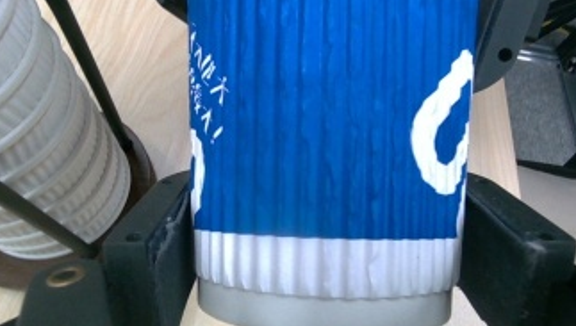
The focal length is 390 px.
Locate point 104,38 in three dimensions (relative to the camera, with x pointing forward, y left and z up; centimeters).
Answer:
(28.0, 13.3, 9.1)

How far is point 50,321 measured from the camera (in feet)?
0.169

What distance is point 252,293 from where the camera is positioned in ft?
0.218

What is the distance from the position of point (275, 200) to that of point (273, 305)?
1.8cm

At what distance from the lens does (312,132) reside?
2.46 inches

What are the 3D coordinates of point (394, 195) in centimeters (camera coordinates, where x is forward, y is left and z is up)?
(6.5, -1.8, -0.5)

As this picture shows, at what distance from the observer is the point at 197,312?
19.8cm

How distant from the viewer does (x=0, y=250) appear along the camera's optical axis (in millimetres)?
174

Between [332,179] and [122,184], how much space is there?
0.548 feet

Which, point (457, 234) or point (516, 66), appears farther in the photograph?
point (516, 66)

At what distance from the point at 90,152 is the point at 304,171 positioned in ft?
0.433

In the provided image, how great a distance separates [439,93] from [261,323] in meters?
0.050

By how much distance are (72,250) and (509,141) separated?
0.920 ft

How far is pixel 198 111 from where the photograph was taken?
0.228 feet

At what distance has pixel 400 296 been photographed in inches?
2.52

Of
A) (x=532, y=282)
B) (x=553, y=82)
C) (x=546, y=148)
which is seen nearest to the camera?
(x=532, y=282)

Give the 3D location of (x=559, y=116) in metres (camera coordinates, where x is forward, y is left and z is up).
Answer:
(1.167, -0.815, 0.140)

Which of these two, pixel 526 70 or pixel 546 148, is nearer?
pixel 546 148

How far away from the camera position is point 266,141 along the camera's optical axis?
6.4 centimetres

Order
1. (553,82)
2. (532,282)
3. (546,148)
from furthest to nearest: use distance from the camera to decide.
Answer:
(553,82)
(546,148)
(532,282)

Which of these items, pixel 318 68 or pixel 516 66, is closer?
pixel 318 68

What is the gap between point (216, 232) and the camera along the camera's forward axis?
7.0 cm

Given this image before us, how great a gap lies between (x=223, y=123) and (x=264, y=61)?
1.3 cm
